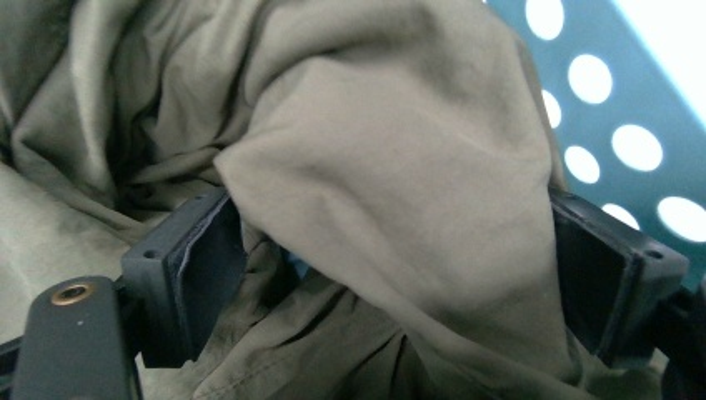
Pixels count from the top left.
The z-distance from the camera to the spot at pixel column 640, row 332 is 2.6 in.
